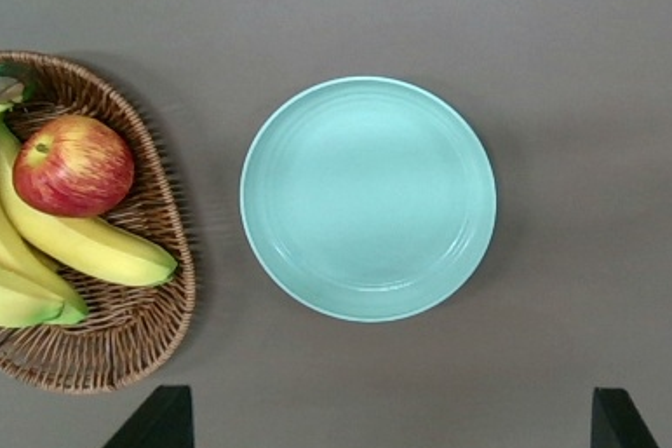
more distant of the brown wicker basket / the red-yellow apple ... The brown wicker basket
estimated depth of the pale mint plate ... 21 inches
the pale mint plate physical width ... 8 inches
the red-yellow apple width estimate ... 3 inches
